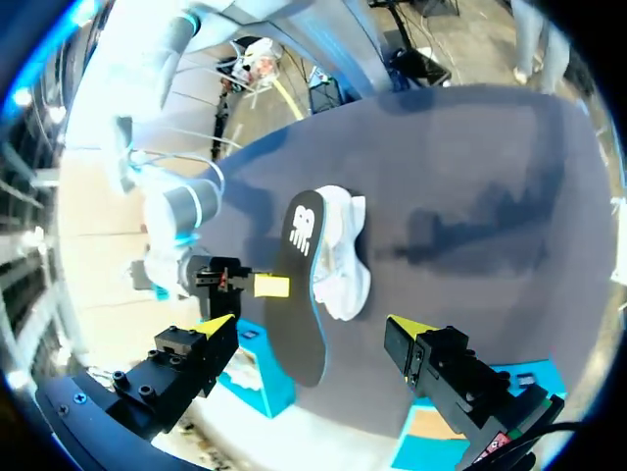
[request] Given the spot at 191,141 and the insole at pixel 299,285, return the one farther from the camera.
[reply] The spot at 191,141, it's more distant.
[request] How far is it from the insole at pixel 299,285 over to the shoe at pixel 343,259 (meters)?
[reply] Roughly 0.169 m in a straight line.
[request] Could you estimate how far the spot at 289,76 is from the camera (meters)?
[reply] That's 1.536 m.
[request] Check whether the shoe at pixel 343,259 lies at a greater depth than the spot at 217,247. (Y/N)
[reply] N
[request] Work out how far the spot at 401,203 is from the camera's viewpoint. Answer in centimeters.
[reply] It's about 39.8 cm away.
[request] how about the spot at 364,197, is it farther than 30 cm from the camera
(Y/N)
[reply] Y
